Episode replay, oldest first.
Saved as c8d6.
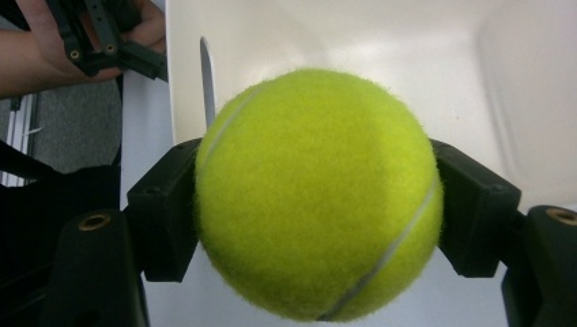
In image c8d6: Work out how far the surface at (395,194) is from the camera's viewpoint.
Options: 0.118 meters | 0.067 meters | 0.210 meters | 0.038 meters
0.067 meters
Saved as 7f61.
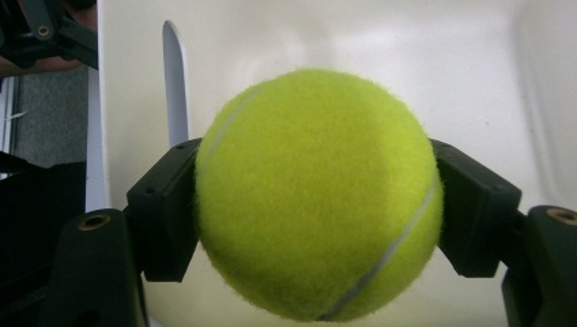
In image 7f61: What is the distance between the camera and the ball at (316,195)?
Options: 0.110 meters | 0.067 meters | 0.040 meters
0.067 meters
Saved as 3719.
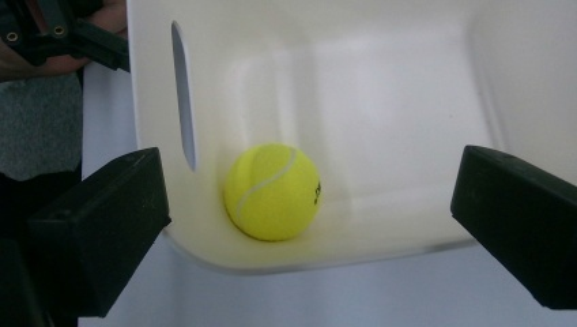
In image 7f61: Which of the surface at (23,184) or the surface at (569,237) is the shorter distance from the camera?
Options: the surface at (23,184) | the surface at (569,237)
the surface at (569,237)
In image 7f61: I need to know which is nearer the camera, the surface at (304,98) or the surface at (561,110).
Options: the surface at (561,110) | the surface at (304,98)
the surface at (304,98)
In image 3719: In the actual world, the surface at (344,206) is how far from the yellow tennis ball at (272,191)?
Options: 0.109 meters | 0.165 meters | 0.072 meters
0.072 meters
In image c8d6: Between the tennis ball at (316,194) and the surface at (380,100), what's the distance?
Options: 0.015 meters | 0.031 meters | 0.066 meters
0.031 meters
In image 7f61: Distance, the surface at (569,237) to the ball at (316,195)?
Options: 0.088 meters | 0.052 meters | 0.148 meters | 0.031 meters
0.052 meters
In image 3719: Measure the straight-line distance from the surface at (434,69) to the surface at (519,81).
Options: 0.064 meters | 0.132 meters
0.064 meters
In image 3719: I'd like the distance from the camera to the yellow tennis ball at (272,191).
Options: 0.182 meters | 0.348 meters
0.182 meters
